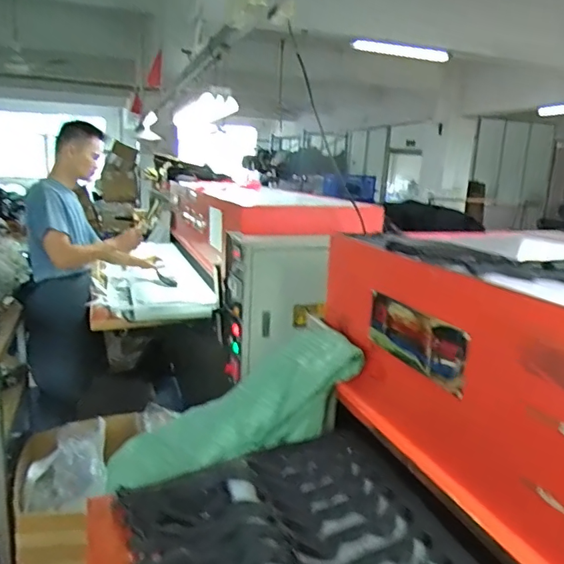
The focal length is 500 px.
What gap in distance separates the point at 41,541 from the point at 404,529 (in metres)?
1.116

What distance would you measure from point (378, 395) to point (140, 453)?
0.558 metres

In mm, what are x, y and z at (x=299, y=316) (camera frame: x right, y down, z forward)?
(54, 108, 1587)

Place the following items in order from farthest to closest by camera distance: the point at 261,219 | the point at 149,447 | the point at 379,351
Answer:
the point at 261,219 → the point at 149,447 → the point at 379,351

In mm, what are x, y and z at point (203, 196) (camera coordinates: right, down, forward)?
(-402, -436, 2568)

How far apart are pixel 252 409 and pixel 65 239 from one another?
109.5 centimetres

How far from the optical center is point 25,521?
138.3 cm

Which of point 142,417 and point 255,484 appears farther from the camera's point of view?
point 142,417

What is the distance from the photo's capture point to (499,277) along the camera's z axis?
2.512ft

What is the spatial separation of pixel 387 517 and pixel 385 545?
0.059m

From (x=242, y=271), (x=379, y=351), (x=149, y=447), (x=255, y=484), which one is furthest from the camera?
(x=242, y=271)

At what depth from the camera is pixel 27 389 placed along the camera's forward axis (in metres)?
1.958

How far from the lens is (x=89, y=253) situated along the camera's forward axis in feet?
6.493

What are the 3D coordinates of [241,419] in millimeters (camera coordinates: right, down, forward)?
(-82, 280, 1031)

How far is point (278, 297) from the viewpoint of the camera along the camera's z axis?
5.097 feet

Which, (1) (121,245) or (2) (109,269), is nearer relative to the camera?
(1) (121,245)

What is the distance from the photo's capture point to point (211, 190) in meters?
2.580

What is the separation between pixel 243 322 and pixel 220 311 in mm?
219

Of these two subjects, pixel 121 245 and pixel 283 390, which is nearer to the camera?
pixel 283 390

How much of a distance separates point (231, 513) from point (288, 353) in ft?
1.036

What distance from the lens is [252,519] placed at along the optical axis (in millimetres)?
783

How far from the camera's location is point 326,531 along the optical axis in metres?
0.787

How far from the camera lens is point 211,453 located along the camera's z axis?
102.0 centimetres
